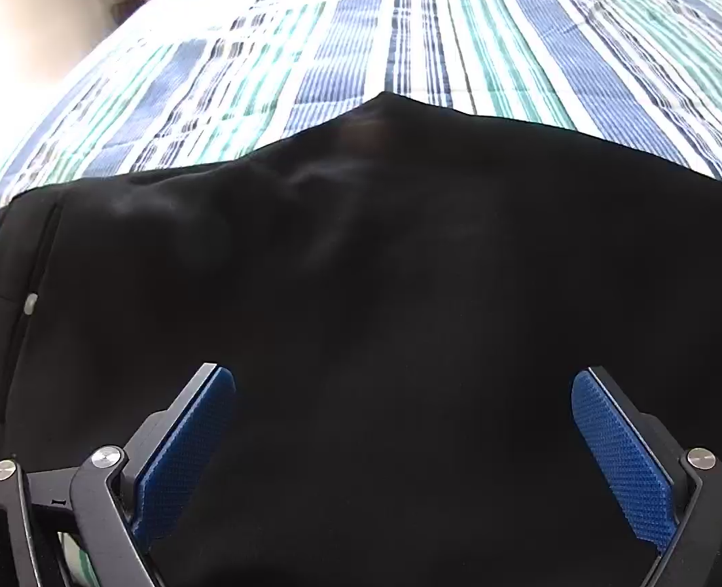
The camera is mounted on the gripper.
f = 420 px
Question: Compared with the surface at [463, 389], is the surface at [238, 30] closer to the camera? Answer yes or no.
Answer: No.

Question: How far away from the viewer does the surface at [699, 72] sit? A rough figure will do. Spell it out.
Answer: Twenty-five centimetres.

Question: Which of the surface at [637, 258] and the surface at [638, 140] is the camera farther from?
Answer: The surface at [638, 140].

